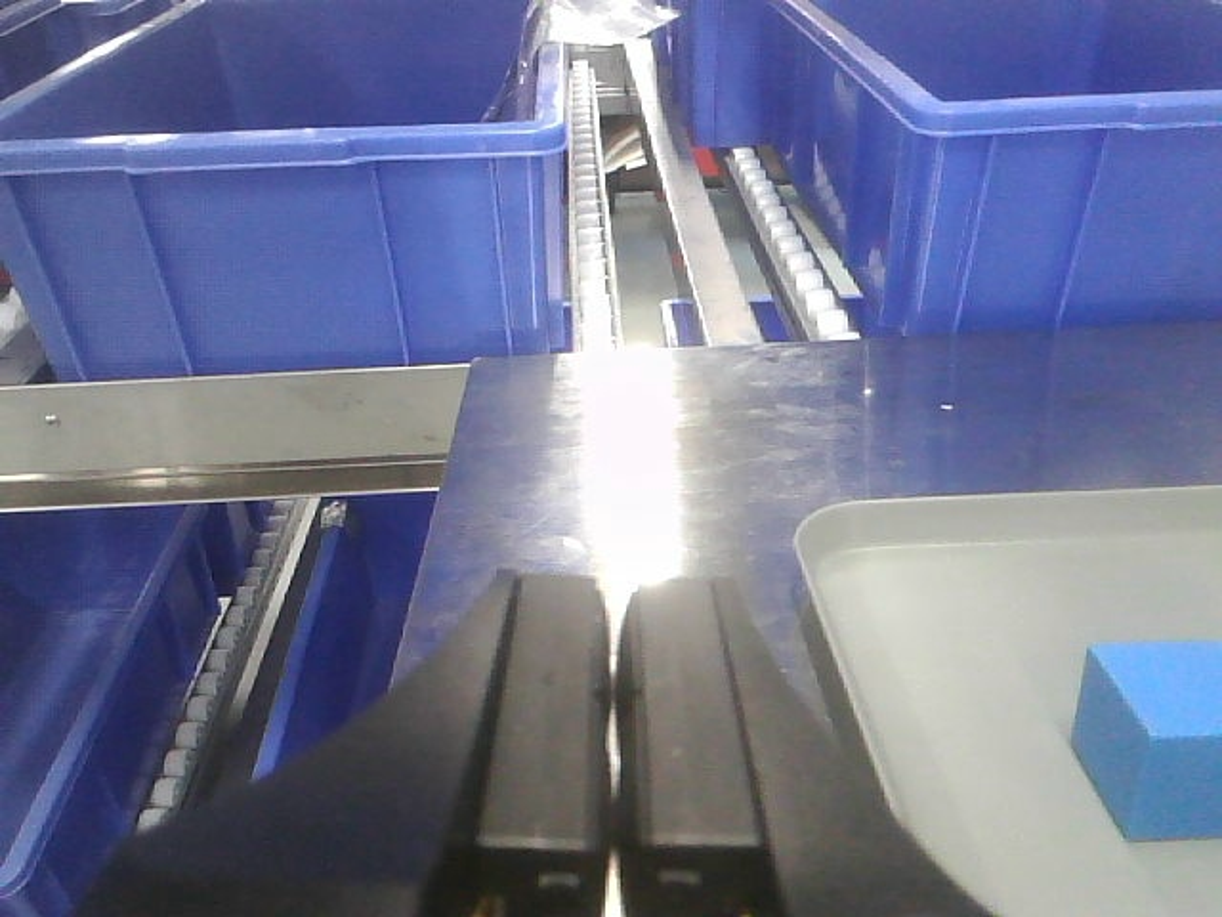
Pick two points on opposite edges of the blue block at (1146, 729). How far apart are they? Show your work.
Real size ≈ 4.6 cm
Edge pixels: (1146, 642), (1146, 839)
Size in the image = 839 - 642 = 197 px
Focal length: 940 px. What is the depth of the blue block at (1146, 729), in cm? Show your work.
Depth = focal length · real size / size in the image = 940 · 4.6 / 197 = 21.9 cm
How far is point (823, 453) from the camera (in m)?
0.462
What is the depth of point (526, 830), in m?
0.075
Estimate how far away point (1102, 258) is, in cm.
55.4
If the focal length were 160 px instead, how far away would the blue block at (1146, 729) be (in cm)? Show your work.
Depth = focal length · real size / size in the image = 160 · 4.6 / 197 = 3.7 cm
